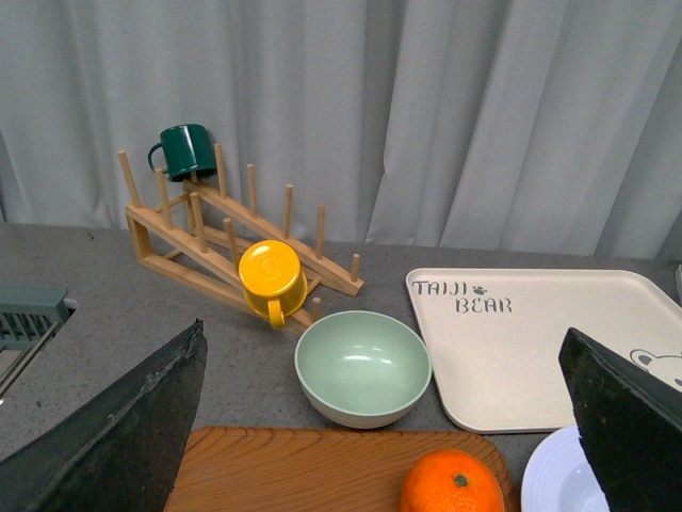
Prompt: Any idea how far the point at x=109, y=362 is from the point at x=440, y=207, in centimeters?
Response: 51.6

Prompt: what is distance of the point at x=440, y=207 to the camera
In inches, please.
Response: 27.3

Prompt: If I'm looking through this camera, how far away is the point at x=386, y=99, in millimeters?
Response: 604

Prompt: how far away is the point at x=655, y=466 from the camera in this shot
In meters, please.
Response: 0.072

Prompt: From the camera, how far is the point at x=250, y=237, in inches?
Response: 27.2

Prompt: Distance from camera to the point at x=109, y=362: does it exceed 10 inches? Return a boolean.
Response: true

